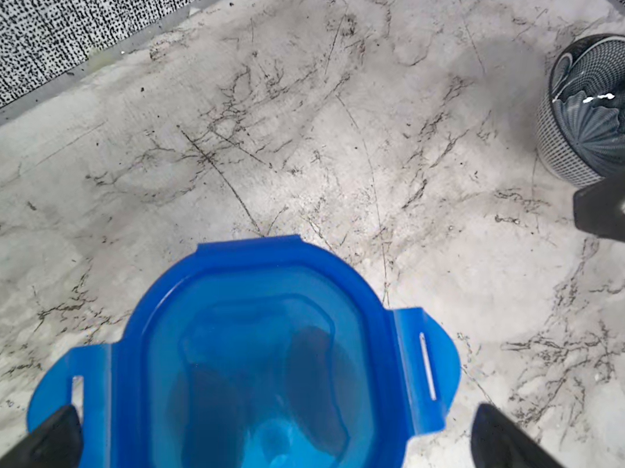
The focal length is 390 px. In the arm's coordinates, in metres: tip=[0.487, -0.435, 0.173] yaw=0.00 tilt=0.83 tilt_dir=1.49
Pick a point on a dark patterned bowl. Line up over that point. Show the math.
Dark patterned bowl: at (621, 114)
Spot straight below the gripper: (265, 418)
Gap right in the picture ≈ 0.277 m
Gap up in the picture ≈ 0.173 m
Picture right, in the arm's axes = (cos(yaw), sin(yaw)) = (cos(0.00), sin(0.00)) = (1.000, 0.000)
Picture up, in the arm's axes = (-sin(yaw), cos(yaw)) = (0.000, 1.000)
Move = gap right × picture right + gap up × picture up = 0.277 × (1.000, 0.000) + 0.173 × (0.000, 1.000) = (0.277, 0.173) m
New position = tip + move = (0.487, -0.435) + (0.277, 0.173) = (0.764, -0.262) m
Distance to move = √(0.277² + 0.173²) = 0.327 m
Lined up before the move (within 0.02 m)? 0.327 ≥ 0.02, so no
